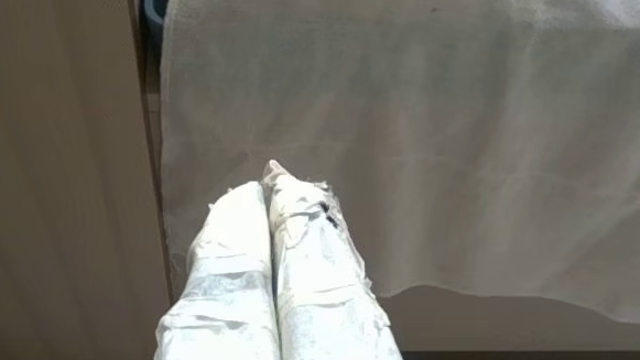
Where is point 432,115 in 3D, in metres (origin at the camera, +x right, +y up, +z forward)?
(0.060, 0.035, 0.408)

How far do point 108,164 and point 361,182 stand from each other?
15.5cm

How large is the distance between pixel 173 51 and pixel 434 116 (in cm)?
14.8

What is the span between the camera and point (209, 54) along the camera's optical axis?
1.201ft

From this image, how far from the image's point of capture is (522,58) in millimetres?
383

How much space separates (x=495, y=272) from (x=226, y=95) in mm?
254

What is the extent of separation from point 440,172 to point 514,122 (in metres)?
0.053

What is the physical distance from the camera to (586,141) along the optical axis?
1.410 ft

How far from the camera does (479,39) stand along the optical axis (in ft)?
1.224

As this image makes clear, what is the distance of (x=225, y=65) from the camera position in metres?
0.371

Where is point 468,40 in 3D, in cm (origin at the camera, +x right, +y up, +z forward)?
(7.2, 6.9, 37.3)

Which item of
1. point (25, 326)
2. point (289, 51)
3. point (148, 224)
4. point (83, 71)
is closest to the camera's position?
point (83, 71)

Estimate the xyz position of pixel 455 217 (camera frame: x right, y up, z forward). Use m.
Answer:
(0.085, -0.025, 0.476)

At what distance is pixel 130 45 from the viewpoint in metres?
0.332

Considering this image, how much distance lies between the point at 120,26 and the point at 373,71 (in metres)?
0.134

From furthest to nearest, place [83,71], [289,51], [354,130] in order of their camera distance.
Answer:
1. [354,130]
2. [289,51]
3. [83,71]

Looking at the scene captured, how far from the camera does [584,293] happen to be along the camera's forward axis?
1.842ft

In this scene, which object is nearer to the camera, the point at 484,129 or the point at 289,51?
the point at 289,51

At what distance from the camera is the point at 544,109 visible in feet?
1.339

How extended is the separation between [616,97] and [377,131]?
126mm

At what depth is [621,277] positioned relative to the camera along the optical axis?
0.540 meters

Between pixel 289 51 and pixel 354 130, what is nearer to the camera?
pixel 289 51
